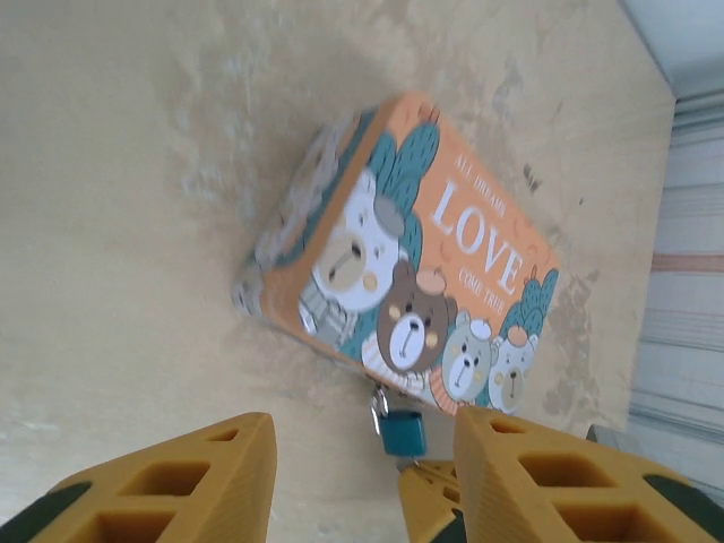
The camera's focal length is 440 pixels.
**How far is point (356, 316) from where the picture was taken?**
19.0cm.

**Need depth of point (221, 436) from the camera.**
8.1cm.

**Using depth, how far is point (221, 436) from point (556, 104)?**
45.6cm.

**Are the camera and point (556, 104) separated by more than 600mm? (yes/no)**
No.

